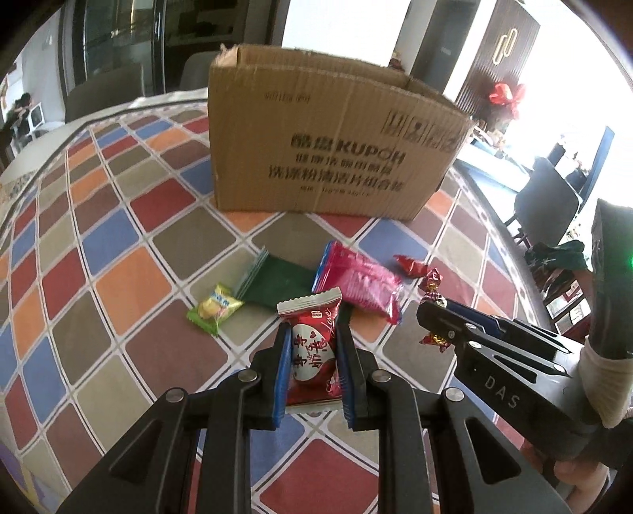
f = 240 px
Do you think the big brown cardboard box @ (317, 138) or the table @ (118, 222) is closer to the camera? big brown cardboard box
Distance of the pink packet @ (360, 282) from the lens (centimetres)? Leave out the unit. 19.1
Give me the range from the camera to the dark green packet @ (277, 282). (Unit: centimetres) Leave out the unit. 19.1
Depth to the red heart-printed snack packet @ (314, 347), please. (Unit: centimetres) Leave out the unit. 11.0
